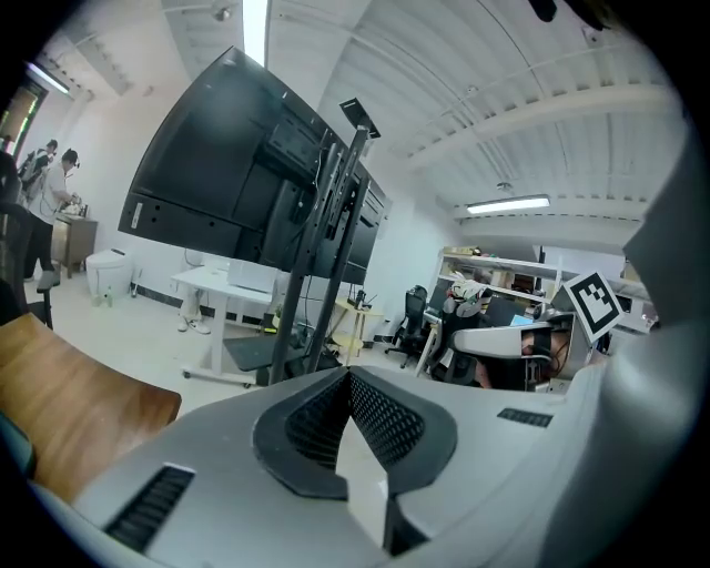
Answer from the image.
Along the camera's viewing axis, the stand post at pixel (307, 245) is 0.54 meters out.
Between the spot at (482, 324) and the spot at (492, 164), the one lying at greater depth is the spot at (492, 164).
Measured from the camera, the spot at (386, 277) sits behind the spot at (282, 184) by 2.05 meters.
